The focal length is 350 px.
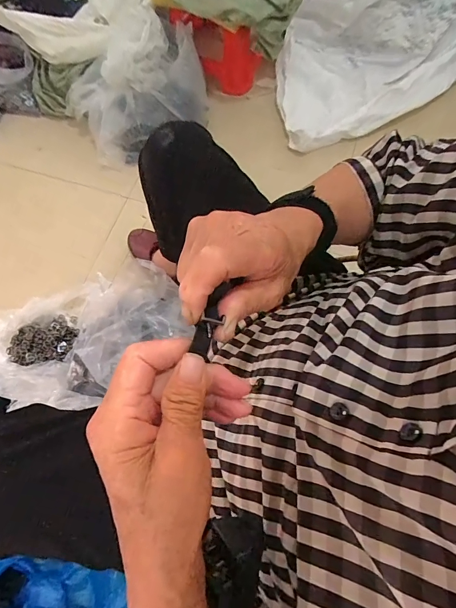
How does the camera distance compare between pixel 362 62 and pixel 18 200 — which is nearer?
pixel 18 200

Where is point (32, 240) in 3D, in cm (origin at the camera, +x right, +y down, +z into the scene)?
(-57.7, -18.4, 100.2)

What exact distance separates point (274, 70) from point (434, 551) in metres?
1.34

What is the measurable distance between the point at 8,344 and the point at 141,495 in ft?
2.77

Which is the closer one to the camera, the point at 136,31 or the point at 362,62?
the point at 136,31

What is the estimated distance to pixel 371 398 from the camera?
0.738ft

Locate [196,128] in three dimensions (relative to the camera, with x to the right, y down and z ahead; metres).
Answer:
(-0.049, -0.260, 0.521)

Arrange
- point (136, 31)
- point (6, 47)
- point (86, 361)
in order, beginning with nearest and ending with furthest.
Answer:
point (86, 361) → point (136, 31) → point (6, 47)

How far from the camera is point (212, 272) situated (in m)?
0.18

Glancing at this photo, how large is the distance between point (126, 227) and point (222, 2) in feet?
2.06

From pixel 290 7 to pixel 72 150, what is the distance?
2.512ft

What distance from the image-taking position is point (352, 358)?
24.2 cm

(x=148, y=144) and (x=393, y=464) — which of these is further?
(x=148, y=144)

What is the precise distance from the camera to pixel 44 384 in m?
0.77

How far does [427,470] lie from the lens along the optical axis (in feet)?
0.59

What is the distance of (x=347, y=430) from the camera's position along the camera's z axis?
0.708 feet

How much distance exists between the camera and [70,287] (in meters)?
0.92

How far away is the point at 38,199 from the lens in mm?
1047

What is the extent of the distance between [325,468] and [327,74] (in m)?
1.38

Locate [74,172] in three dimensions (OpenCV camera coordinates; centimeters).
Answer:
(-50.3, -42.6, 111.7)

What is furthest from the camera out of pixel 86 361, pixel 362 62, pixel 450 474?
pixel 362 62

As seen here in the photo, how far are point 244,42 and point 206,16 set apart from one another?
137 millimetres

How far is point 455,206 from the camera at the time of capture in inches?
10.64
